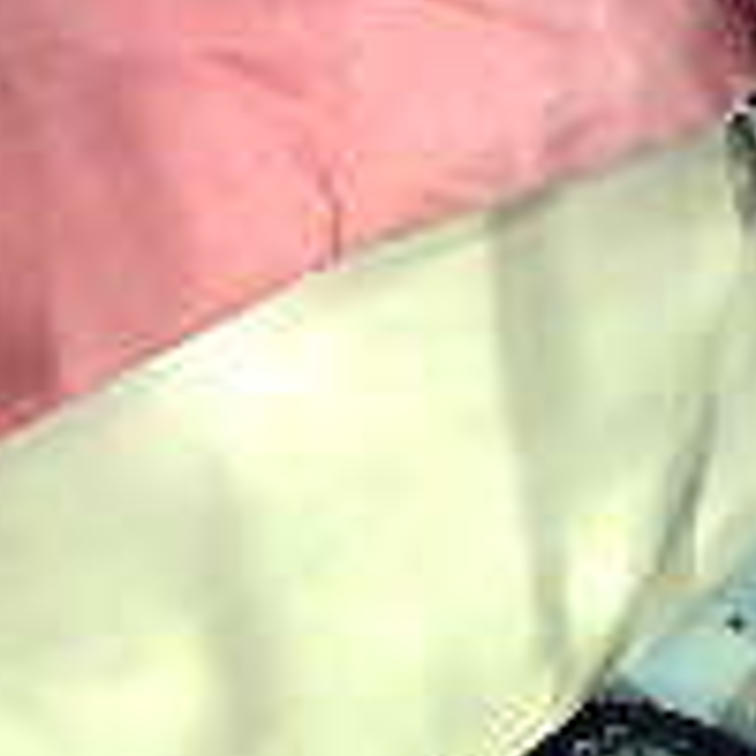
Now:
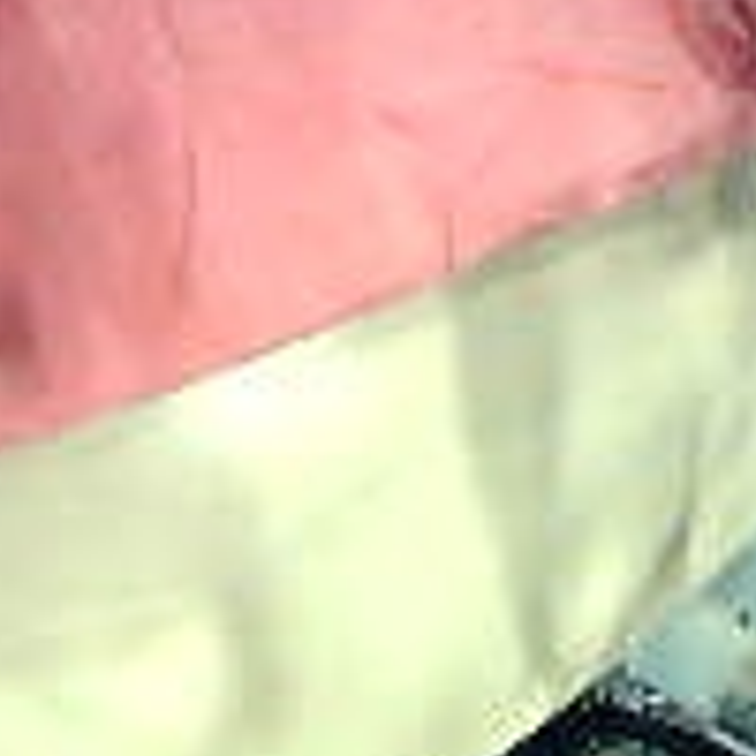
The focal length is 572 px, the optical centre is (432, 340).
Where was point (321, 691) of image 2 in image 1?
[307, 701]
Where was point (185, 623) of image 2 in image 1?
[161, 625]
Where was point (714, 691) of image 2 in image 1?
[714, 702]
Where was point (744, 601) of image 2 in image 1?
[744, 606]
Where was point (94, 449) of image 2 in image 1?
[62, 448]
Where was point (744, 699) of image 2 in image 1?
[745, 712]
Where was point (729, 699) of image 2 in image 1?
[729, 711]
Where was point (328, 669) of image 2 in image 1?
[315, 678]
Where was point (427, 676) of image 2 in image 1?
[419, 684]
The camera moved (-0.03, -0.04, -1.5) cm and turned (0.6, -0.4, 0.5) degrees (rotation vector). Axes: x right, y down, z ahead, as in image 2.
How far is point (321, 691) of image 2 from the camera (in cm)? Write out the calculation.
In image 1: (307, 701)
Lens distortion: too large to triangulate
Depth: about 24.4 cm
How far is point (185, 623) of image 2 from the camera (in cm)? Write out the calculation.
In image 1: (161, 625)
Lens distortion: too large to triangulate
Depth: about 19.8 cm
